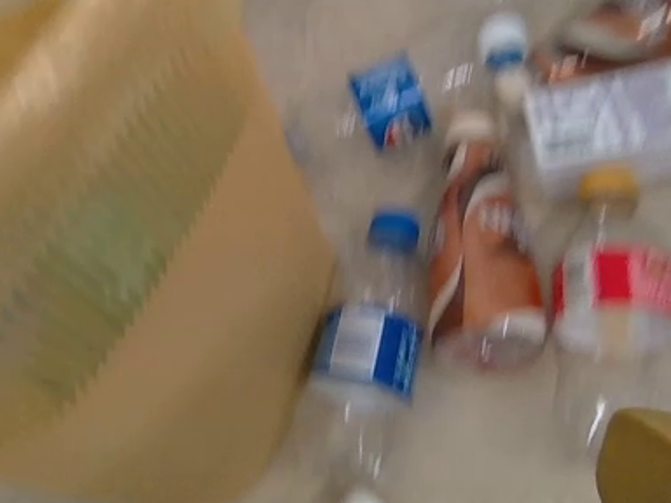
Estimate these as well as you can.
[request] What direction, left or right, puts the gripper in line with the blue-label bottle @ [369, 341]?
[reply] right
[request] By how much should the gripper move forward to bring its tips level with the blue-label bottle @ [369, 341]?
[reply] 21.9 centimetres
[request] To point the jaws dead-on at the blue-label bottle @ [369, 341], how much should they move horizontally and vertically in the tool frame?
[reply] right 6.1 centimetres / down 15.3 centimetres
